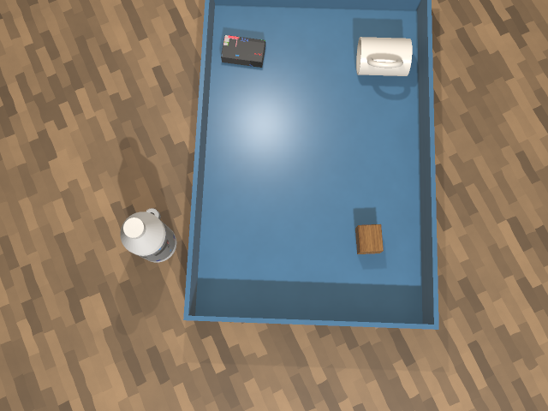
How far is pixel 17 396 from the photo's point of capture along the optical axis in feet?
3.065

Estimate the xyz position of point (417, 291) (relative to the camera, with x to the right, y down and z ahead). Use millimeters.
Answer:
(245, 147, 960)

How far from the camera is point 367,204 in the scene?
3.255ft

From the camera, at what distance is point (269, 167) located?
1.007m

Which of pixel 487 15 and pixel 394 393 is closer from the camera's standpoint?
pixel 394 393

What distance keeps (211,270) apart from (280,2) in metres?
0.517

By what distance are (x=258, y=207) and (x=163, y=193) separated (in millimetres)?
172

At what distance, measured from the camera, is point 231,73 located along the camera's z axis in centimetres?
104.5

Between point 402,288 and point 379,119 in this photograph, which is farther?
point 379,119

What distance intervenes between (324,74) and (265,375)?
1.793 ft

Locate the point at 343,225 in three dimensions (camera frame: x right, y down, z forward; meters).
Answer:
(0.122, 0.035, 0.985)

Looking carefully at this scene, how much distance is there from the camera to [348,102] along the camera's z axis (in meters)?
1.031

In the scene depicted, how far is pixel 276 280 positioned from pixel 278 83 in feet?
1.188

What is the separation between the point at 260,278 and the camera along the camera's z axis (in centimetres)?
96.7

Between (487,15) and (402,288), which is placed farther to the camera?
(487,15)

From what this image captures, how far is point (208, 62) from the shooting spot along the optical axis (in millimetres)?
1013

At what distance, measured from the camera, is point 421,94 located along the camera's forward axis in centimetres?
100.9
